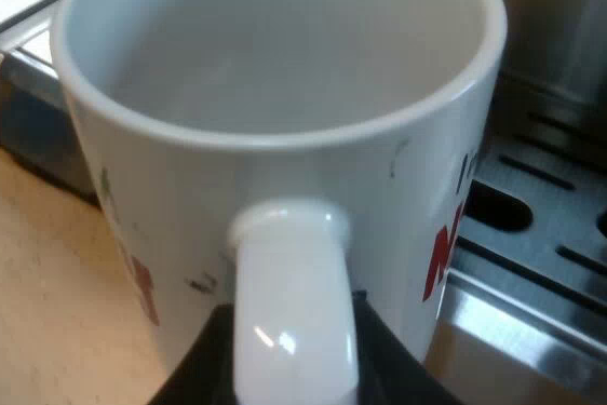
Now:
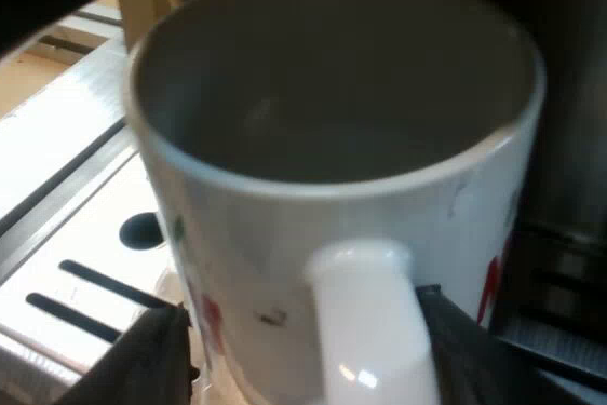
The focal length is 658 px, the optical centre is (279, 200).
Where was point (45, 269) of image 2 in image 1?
hidden
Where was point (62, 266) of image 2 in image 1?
hidden
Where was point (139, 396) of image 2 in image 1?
on the gripper
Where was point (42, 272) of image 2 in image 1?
hidden
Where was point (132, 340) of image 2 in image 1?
on the gripper
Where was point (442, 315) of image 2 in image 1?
on the gripper
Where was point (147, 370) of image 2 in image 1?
on the gripper
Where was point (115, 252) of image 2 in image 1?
hidden
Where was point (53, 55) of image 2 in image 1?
out of view
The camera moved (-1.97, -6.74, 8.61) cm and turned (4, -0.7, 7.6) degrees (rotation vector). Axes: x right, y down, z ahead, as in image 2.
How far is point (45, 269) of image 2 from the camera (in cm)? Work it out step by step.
Match in image 1: hidden, so can't triangulate
Depth ~ 23.2 cm
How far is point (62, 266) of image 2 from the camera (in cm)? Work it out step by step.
Match in image 1: hidden, so can't triangulate
Depth ~ 23.3 cm
